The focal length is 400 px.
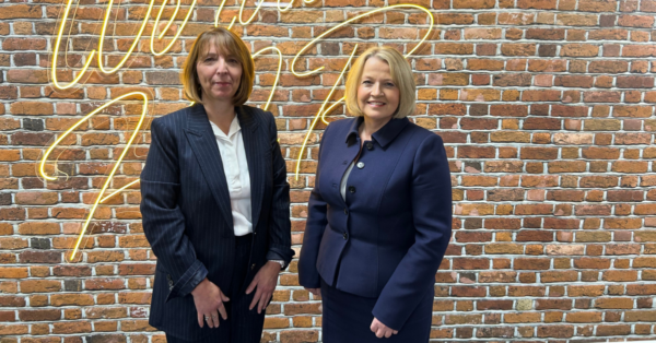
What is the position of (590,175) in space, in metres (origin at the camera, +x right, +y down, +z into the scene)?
(1.61, 0.02, 2.46)

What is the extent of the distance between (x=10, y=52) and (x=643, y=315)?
4135mm

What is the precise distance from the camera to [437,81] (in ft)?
7.79

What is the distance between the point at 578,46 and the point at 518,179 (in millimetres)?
848

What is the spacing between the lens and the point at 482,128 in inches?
95.0

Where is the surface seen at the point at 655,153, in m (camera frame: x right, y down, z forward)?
(2.00, -0.11, 2.46)

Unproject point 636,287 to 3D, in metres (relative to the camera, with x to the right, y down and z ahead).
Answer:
(1.98, 0.75, 2.58)

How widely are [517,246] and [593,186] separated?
1.91 ft

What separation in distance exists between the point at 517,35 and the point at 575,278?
5.11ft

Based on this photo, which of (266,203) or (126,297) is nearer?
(266,203)

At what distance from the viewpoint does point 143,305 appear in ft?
8.16

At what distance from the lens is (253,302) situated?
1574 millimetres

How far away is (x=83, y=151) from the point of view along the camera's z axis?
2326mm

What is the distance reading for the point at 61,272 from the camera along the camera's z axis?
95.2 inches

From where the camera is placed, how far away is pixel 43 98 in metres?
2.28

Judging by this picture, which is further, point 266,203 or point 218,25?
point 218,25

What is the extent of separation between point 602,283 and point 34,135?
11.7 ft

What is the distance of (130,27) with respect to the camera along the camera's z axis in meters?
2.27

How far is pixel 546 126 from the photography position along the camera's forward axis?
2420mm

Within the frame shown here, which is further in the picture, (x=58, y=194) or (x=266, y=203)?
(x=58, y=194)

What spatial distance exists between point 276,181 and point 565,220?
1.91 m
